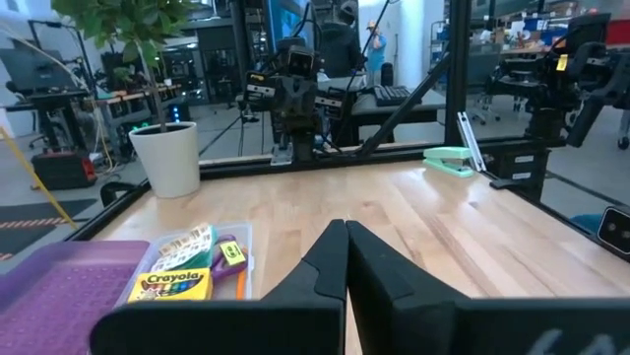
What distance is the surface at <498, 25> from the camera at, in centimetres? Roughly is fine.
429 cm

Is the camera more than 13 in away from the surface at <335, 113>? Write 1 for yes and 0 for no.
1

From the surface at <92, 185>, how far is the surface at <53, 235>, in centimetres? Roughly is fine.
113 cm

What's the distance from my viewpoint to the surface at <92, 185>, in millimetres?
3629 mm

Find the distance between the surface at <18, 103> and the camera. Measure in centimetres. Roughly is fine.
365 cm

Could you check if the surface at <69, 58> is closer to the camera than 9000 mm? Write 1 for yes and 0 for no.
1

